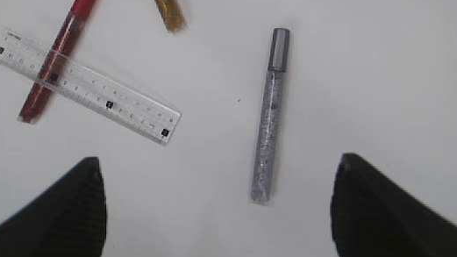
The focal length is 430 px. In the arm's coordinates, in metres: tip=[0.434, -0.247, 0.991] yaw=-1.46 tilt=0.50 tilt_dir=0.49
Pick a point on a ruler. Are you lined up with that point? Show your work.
Ruler: at (82, 85)
Going straight down, the gripper lands at: (263, 120)
Error right in the image: about -0.145 m
Error up in the image: about 0.026 m
Image right, in the arm's axes = (cos(yaw), sin(yaw)) = (cos(-1.46), sin(-1.46)) = (0.111, -0.994)
Image up, in the arm's axes = (-sin(yaw), cos(yaw)) = (0.994, 0.111)
Move = error right * image right + error up * image up = -0.145 * (0.111, -0.994) + 0.026 * (0.994, 0.111) = (0.010, 0.147) m
New position = tip + move = (0.434, -0.247) + (0.010, 0.147) = (0.444, -0.100) m
Length of the move = sqrt(0.010^2 + 0.147^2) = 0.147 m
Lined up (within 0.02 m)? 0.147 >= 0.02, so no
